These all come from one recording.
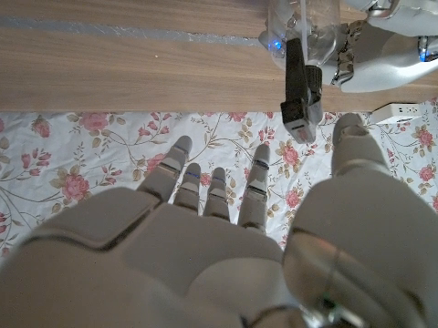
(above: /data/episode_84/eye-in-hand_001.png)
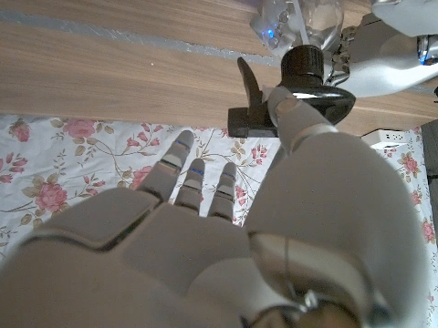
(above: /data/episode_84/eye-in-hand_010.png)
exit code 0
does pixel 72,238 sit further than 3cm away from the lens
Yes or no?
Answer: Yes
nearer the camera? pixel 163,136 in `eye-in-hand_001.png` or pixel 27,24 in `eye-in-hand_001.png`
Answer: pixel 27,24 in `eye-in-hand_001.png`
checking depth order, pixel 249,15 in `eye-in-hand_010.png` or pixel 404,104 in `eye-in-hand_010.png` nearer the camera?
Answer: pixel 249,15 in `eye-in-hand_010.png`
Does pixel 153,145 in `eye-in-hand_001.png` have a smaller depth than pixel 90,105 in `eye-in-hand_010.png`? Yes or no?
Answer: No
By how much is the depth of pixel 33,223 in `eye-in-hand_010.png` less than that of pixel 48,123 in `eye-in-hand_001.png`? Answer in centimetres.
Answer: 7.6
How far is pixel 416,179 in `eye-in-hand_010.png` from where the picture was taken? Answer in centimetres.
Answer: 74.1
